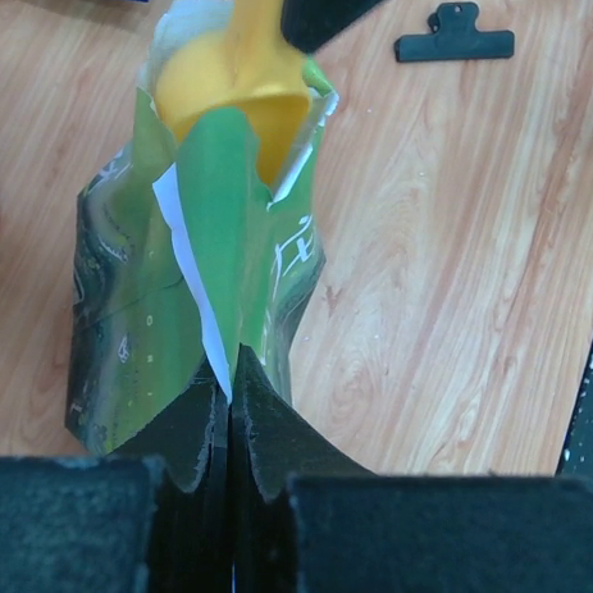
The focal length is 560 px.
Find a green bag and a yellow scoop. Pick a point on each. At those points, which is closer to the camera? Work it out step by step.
Green bag: pixel (196, 247), depth ~ 12.8 cm
Yellow scoop: pixel (235, 68), depth ~ 18.1 cm
Comparison: 12.8 < 18.1
Closer to the camera: green bag
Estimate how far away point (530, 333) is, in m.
0.43
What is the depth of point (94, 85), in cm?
44.6
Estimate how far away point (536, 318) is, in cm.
43.2
